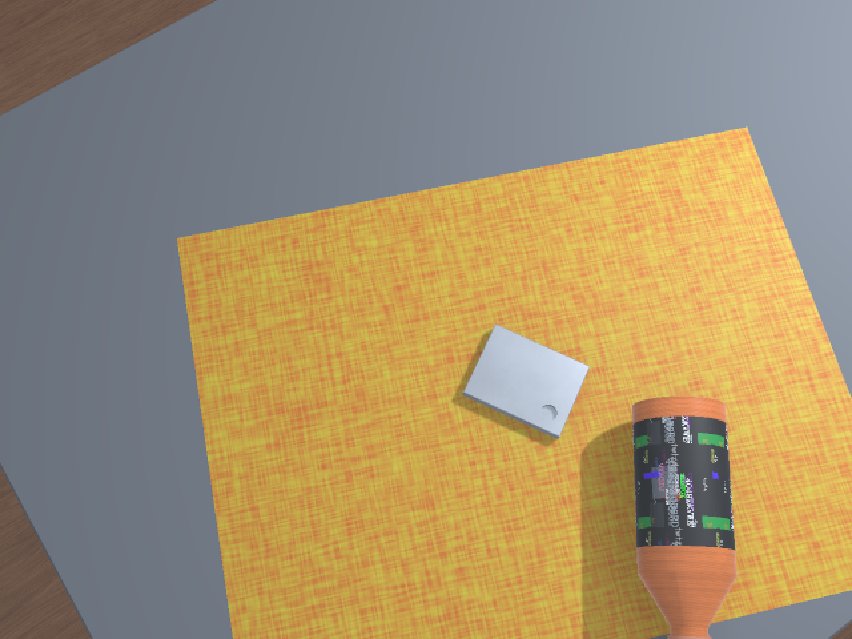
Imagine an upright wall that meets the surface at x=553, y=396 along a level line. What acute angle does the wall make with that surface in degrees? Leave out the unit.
90
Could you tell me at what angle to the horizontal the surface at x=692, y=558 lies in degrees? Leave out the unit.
8
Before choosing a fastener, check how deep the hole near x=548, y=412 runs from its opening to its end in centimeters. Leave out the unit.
0.3
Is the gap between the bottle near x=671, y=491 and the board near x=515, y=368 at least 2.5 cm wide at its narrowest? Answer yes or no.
yes
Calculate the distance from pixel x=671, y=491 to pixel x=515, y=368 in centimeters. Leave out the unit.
15.7
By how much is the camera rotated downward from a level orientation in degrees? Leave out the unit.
71
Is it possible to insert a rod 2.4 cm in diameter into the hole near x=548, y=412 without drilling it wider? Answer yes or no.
no
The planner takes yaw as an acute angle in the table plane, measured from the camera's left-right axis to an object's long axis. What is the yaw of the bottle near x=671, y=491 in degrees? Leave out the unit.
87
